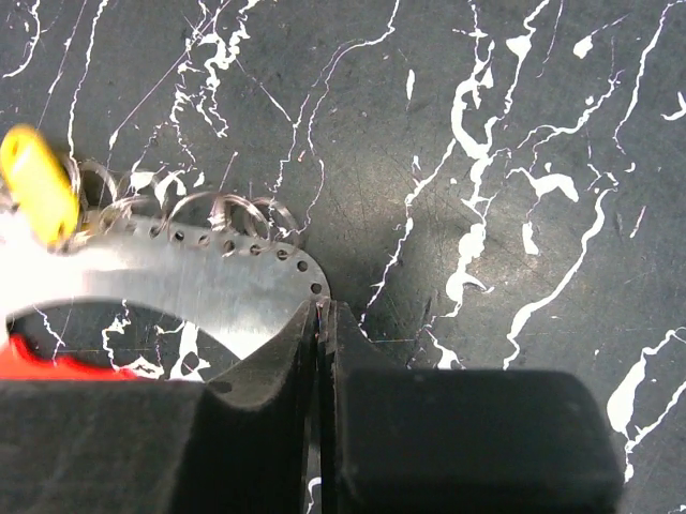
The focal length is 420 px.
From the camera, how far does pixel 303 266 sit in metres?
0.157

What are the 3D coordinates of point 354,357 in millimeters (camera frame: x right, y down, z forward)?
(2, 21, 90)

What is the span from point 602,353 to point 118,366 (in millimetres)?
181

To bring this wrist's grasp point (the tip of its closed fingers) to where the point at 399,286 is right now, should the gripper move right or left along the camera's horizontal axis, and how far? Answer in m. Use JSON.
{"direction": "right", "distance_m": 0.028}

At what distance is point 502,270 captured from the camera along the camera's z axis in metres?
0.148

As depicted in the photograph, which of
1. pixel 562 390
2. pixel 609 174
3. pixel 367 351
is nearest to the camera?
pixel 562 390

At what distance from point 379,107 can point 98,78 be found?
0.366 ft

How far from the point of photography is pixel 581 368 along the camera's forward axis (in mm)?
146

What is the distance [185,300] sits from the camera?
0.162 m

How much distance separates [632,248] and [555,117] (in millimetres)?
52

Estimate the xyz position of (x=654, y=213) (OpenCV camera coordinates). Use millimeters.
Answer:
(106, -16, 142)

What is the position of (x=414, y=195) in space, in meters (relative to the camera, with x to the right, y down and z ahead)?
(0.025, -0.024, 0.151)

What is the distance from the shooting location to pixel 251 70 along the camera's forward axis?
0.157 meters

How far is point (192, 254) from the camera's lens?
16.1 cm

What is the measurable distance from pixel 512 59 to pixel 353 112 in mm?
58

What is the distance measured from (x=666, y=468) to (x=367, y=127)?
0.157 meters

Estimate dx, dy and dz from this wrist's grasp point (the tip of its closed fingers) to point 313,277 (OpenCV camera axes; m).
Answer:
(-0.003, -0.011, 0.007)

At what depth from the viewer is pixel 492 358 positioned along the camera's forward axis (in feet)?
0.491

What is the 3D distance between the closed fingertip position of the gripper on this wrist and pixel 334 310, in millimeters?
18

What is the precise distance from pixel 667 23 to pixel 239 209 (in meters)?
0.160

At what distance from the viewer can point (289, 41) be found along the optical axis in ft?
0.507

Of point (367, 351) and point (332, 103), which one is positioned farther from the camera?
point (332, 103)

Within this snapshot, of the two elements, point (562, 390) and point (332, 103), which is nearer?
point (562, 390)

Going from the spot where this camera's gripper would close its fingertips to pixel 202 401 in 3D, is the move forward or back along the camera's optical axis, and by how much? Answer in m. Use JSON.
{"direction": "back", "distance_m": 0.113}

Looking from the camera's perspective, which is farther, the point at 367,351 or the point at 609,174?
the point at 609,174

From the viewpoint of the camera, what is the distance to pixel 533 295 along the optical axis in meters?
0.147

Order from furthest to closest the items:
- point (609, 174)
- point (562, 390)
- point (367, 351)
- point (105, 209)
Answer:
1. point (105, 209)
2. point (609, 174)
3. point (367, 351)
4. point (562, 390)
